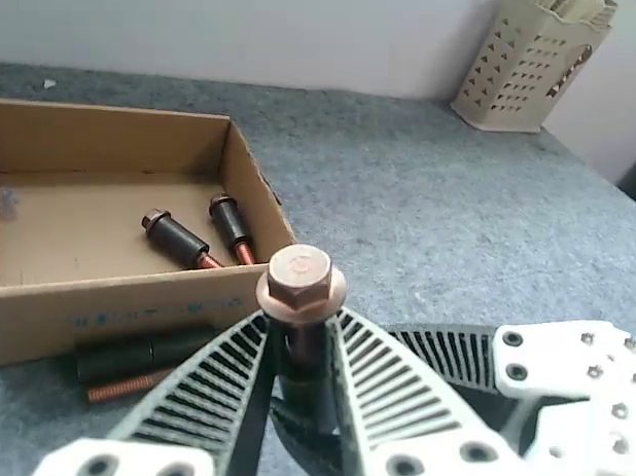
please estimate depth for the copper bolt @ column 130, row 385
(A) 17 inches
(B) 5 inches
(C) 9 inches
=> C
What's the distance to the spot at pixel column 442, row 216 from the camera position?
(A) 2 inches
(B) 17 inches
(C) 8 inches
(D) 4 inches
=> B
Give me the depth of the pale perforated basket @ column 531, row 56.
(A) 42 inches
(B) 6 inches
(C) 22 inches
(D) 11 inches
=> C
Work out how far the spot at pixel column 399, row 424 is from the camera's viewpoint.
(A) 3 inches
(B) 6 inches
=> A
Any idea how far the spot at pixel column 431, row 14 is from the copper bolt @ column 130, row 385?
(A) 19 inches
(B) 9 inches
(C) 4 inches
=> A
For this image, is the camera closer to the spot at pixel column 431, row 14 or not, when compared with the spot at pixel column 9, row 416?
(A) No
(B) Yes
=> A
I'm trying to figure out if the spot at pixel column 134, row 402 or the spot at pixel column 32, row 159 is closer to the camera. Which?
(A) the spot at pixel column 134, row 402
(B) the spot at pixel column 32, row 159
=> A
